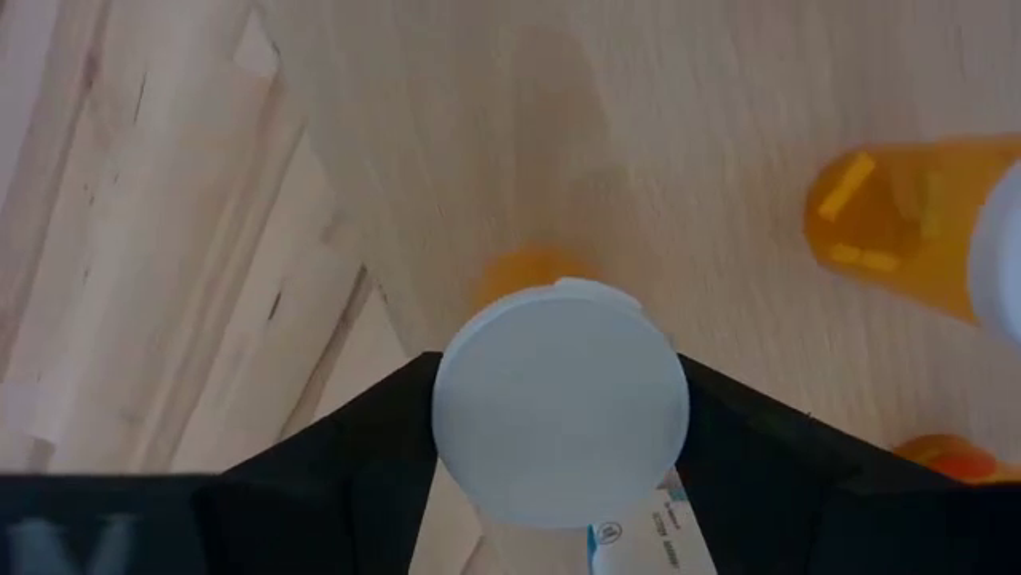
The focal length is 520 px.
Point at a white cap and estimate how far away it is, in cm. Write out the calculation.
Location: (562, 392)
Opposite edges: (437, 440), (683, 372)
Span in the image = sqrt((683 - 437)^2 + (440 - 372)^2) = 255 px
Actual span: about 4.4 cm
Depth = focal length * actual span / span in the image = 520 * 4.4 / 255 = 9.0 cm
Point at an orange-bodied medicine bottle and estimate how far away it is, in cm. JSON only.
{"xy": [913, 210], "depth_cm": 12.2}
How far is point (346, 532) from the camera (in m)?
0.058
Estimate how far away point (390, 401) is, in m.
0.080
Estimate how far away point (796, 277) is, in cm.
15.8
